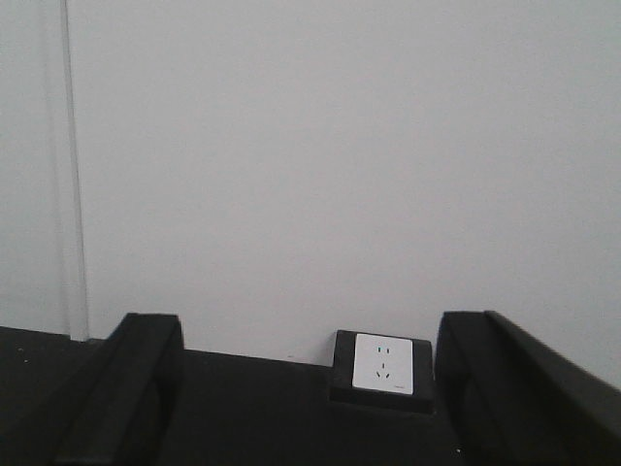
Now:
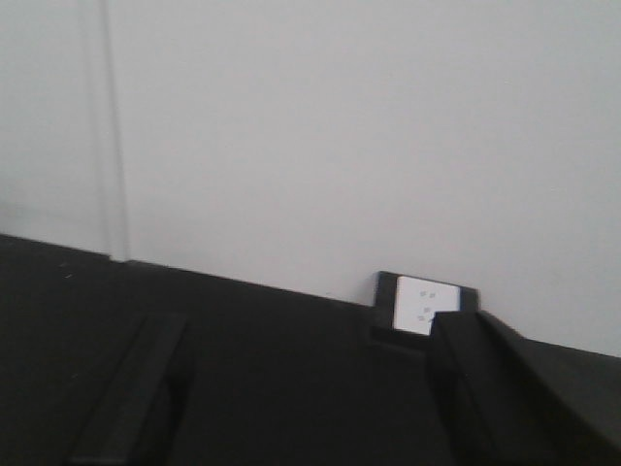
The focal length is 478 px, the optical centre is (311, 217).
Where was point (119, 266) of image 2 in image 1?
[79, 346]
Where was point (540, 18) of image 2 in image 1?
[456, 96]
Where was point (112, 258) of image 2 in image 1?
[71, 338]
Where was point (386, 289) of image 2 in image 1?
[345, 348]
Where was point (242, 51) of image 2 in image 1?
[194, 133]
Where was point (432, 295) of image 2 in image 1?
[388, 350]
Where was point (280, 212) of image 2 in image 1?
[238, 279]
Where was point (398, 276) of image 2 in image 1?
[356, 333]
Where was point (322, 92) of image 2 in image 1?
[271, 166]
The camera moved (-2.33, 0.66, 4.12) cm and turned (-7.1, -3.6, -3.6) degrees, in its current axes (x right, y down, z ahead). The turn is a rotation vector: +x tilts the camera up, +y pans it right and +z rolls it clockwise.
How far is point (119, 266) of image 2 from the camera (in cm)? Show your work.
Match in image 1: (79, 346)
Lens distortion: small
With the camera's turn undone = (79, 346) rotated by (7.1, 3.6, 3.6) degrees = (114, 269)
Parallax in x = 114 − 119 = -5 px, too small to triangulate
Estimated depth ≈ 79.5 cm
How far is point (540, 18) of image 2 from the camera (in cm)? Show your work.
Match in image 1: (456, 96)
Lens distortion: small
With the camera's turn undone = (456, 96) rotated by (7.1, 3.6, 3.6) degrees = (506, 38)
Parallax in x = 506 − 540 = -34 px
Pixels from centre = 506 − 311 = 195 px
Depth = (focal length × move right − pixels from centre × move ahead) / parallax = (478 × (-2.33) − 195 × 4.12) / (-34) = (-1113.74 − 803.4) / (-34) = -1917.14 / (-34) = 56.4 cm
